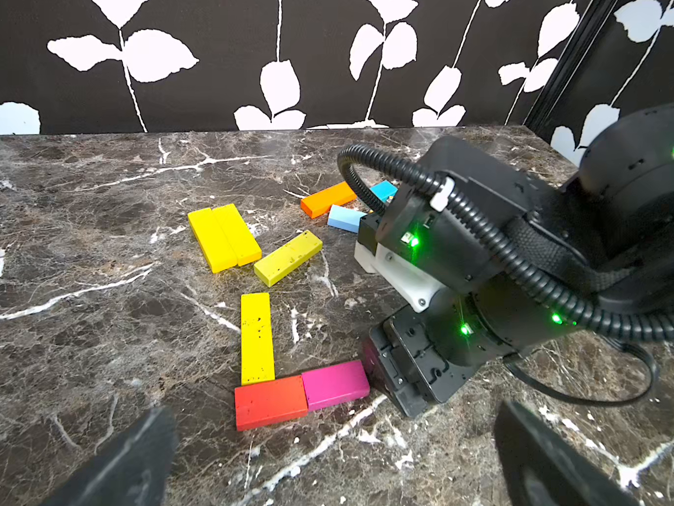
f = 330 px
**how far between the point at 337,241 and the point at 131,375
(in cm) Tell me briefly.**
The point at 337,241 and the point at 131,375 are 26.8 cm apart.

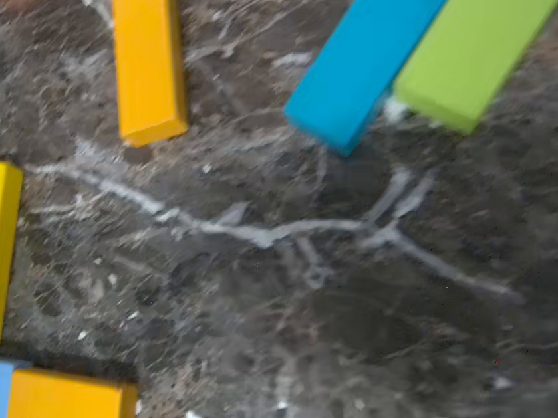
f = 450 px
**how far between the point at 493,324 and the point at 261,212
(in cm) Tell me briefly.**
The point at 493,324 and the point at 261,212 are 9.0 cm apart.

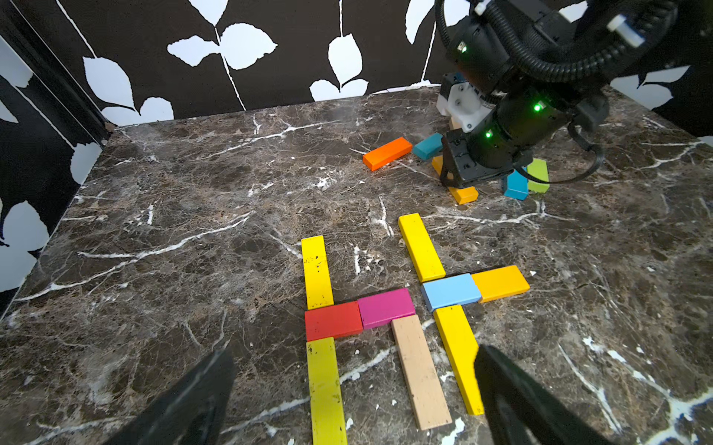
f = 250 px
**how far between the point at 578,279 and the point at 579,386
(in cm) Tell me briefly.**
The point at 578,279 and the point at 579,386 are 12.0 cm apart.

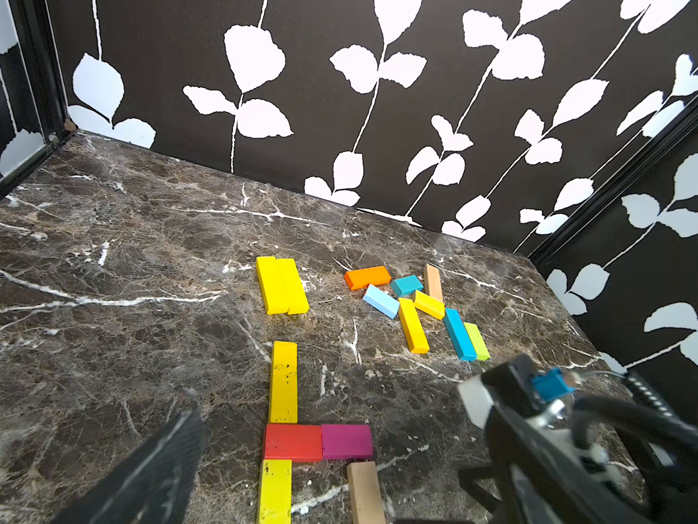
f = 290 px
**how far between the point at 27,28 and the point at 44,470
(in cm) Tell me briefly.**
The point at 27,28 and the point at 44,470 are 55.1 cm apart.

